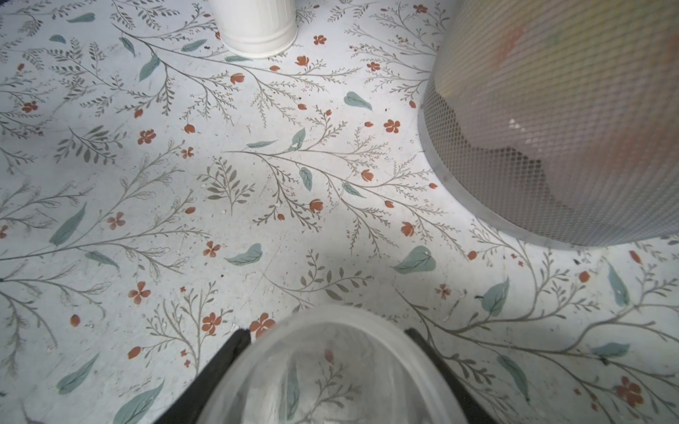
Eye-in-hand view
Which is farther away in this picture, the held jar located at (330,374) or the flowered table located at (256,219)?
1. the held jar
2. the flowered table
2
Determine whether the spot at (271,219) is positioned at a distance of less than 4 inches from the camera.
1. No
2. Yes
1
So how far away from us is the spot at (342,155) in this picture?
1. 8.7 inches
2. 14.7 inches
1
ok so the spot at (432,32) and the spot at (430,125), which one is further away from the camera in this shot
1. the spot at (430,125)
2. the spot at (432,32)
2
